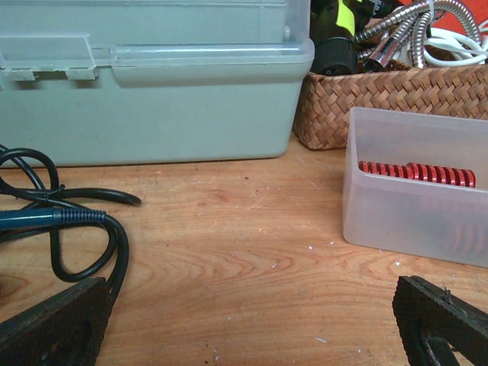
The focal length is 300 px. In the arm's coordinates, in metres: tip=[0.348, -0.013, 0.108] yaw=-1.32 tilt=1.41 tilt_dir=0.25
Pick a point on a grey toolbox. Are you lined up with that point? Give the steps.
Grey toolbox: pixel (152, 84)
Where the gripper would land if lowered straight down: below the image
Error right in the image ≈ -0.083 m
Error up in the image ≈ 0.194 m
Image right, in the arm's axes = (cos(yaw), sin(yaw)) = (cos(-1.32), sin(-1.32)) = (0.248, -0.969)
Image up, in the arm's axes = (-sin(yaw), cos(yaw)) = (0.969, 0.248)
Move = error right × image right + error up × image up = -0.083 × (0.248, -0.969) + 0.194 × (0.969, 0.248) = (0.167, 0.129) m
Goal = tip + move = (0.348, -0.013) + (0.167, 0.129) = (0.515, 0.116) m
Distance to move = √(0.167² + 0.129²) = 0.211 m
Lined up (within 0.02 m)? 0.211 ≥ 0.02, so no
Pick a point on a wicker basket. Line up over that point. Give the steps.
Wicker basket: pixel (396, 95)
Where the gripper would land if lowered straight down: below the image
Error right in the image ≈ 0.152 m
Error up in the image ≈ 0.250 m
Image right, in the arm's axes = (cos(yaw), sin(yaw)) = (cos(-1.32), sin(-1.32)) = (0.248, -0.969)
Image up, in the arm's axes = (-sin(yaw), cos(yaw)) = (0.969, 0.248)
Move = error right × image right + error up × image up = 0.152 × (0.248, -0.969) + 0.250 × (0.969, 0.248) = (0.280, -0.085) m
Goal = tip + move = (0.348, -0.013) + (0.280, -0.085) = (0.628, -0.098) m
Distance to move = √(0.280² + (-0.085)²) = 0.293 m
Lined up before moving (within 0.02 m)? 0.293 ≥ 0.02, so no
